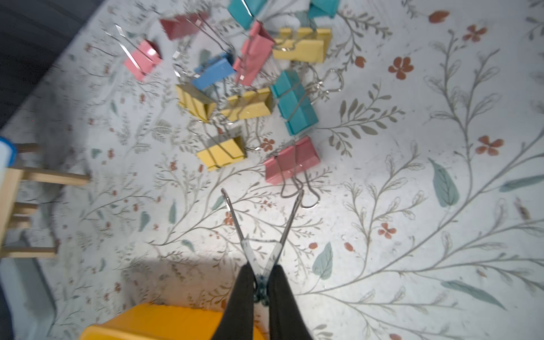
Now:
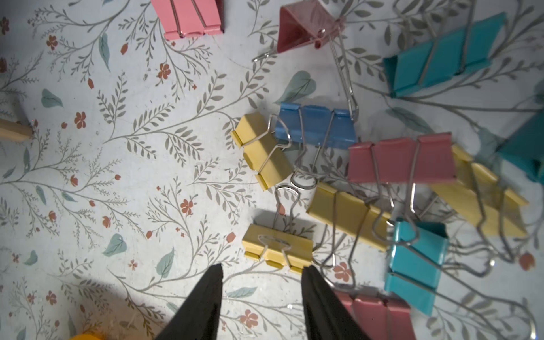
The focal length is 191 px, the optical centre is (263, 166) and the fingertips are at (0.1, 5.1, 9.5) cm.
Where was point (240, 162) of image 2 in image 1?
[190, 118]
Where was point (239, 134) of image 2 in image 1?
[182, 101]
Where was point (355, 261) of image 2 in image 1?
[270, 133]
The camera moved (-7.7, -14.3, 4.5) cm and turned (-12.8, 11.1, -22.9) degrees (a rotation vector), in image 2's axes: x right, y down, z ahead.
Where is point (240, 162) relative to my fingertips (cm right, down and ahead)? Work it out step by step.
In image 1: (190, 118)
Lens distortion: small
Without the rotation = (190, 118) rotated by (12.8, -11.1, 22.9) degrees = (174, 23)
Disparity in y = 23 - 162 = -139 px
Pixels from centre = 23 - 166 = -143 px
Depth = (focal length × move down - pixels from centre × move ahead) / disparity = (191 × (-14.3) - (-143) × 4.5) / (-139) = (-2731.3 - (-643.5)) / (-139) = -2087.8 / (-139) = 15.0 cm
Right of the camera = (x - centre x) × depth / focal length = (240 - 263) × 15.0 / 191 = -1.8 cm
Down from the camera = (y - centre y) × depth / focal length = (162 - 166) × 15.0 / 191 = -0.3 cm
From the fingertips = (right, down, depth) - fingertips = (-1.8, -0.3, 15.0) - (0.1, 5.1, 9.5) = (-1.9, -5.4, 5.5) cm
Between the fingers? no
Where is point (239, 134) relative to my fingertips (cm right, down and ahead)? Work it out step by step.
In image 1: (182, 101)
Lens distortion: small
Without the rotation = (182, 101) rotated by (12.8, -11.1, 22.9) degrees = (170, -4)
Disparity in y = -4 - 134 = -138 px
Pixels from centre = -4 - 166 = -170 px
Depth = (focal length × move down - pixels from centre × move ahead) / disparity = (191 × (-14.3) - (-170) × 4.5) / (-138) = (-2731.3 - (-765)) / (-138) = -1966.3 / (-138) = 14.2 cm
Right of the camera ≈ -1.8 cm
Down from the camera ≈ -2.2 cm
From the fingertips = (right, down, depth) - fingertips = (-1.8, -2.2, 14.2) - (0.1, 5.1, 9.5) = (-1.9, -7.3, 4.7) cm
Between the fingers? no
